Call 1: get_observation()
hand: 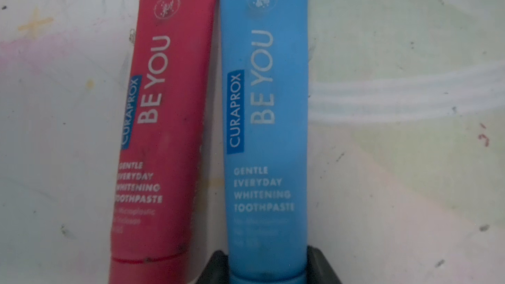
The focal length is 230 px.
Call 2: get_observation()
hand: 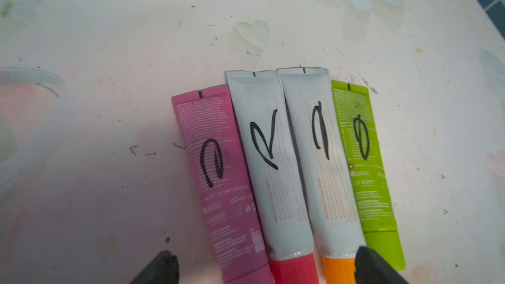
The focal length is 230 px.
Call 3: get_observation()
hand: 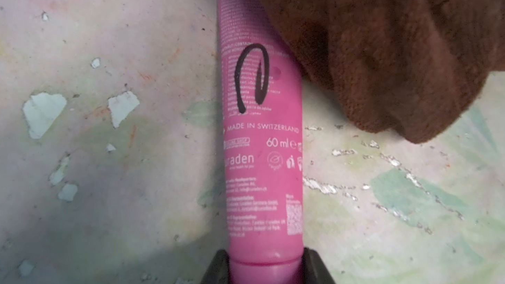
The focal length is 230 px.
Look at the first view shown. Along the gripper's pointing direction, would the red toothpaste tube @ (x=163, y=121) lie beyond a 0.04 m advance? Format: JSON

{"result": false}

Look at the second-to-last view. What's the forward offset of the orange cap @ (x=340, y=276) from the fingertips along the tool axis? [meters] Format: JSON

{"result_m": 0.026}

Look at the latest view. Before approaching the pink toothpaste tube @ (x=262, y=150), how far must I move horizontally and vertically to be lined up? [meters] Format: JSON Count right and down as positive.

{"right_m": -0.002, "down_m": -0.037}

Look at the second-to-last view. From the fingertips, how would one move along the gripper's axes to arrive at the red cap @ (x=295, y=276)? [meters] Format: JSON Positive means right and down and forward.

{"right_m": 0.017, "down_m": 0.051, "forward_m": 0.021}

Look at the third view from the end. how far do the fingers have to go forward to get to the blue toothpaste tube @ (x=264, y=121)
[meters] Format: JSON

{"result_m": 0.018}

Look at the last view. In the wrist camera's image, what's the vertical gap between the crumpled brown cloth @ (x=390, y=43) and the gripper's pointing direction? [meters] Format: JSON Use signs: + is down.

{"down_m": -0.076}

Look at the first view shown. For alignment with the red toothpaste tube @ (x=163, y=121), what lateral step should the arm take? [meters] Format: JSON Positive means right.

{"right_m": -0.044}

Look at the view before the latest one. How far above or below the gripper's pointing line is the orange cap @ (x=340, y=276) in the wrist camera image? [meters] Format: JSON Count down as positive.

{"down_m": 0.059}

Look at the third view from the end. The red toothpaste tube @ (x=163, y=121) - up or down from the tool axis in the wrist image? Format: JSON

{"result": "up"}

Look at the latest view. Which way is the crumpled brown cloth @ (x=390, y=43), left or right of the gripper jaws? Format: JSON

{"result": "right"}

